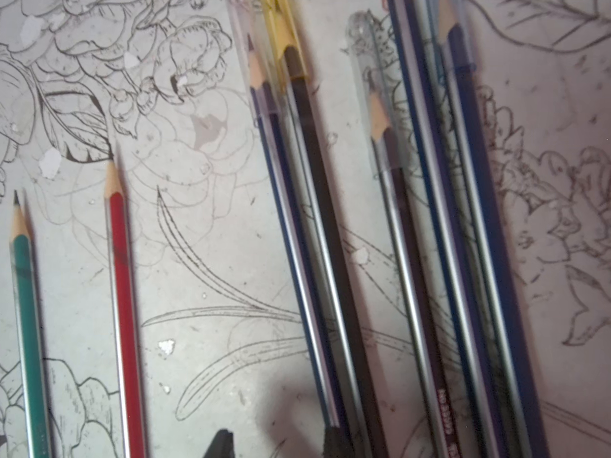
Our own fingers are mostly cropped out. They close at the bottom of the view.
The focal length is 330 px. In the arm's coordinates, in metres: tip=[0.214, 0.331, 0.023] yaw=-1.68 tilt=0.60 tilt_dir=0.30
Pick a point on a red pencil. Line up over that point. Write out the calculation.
Red pencil: pixel (118, 240)
Spot straight below the gripper: (290, 429)
Offset right in the picture: about -0.063 m
Offset up in the picture: about 0.060 m
Picture right, in the arm's axes = (cos(yaw), sin(yaw)) = (cos(-1.68), sin(-1.68)) = (-0.109, -0.994)
Picture up, in the arm's axes = (-sin(yaw), cos(yaw)) = (0.994, -0.109)
Move = offset right * picture right + offset up * picture up = -0.063 * (-0.109, -0.994) + 0.060 * (0.994, -0.109) = (0.067, 0.056) m
New position = tip + move = (0.214, 0.331) + (0.067, 0.056) = (0.281, 0.387) m
Distance to move = sqrt(0.067^2 + 0.056^2) = 0.087 m
Lined up to begin with (within 0.02 m)? 0.087 >= 0.02, so no
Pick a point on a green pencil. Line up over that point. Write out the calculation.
Green pencil: pixel (20, 242)
Spot straight below the gripper: (290, 429)
Offset right in the picture: about -0.110 m
Offset up in the picture: about 0.059 m
Picture right, in the arm's axes = (cos(yaw), sin(yaw)) = (cos(-1.68), sin(-1.68)) = (-0.109, -0.994)
Picture up, in the arm's axes = (-sin(yaw), cos(yaw)) = (0.994, -0.109)
Move = offset right * picture right + offset up * picture up = -0.110 * (-0.109, -0.994) + 0.059 * (0.994, -0.109) = (0.071, 0.103) m
New position = tip + move = (0.214, 0.331) + (0.071, 0.103) = (0.285, 0.434) m
Distance to move = sqrt(0.071^2 + 0.103^2) = 0.125 m
Lined up to begin with (within 0.02 m)? 0.125 >= 0.02, so no
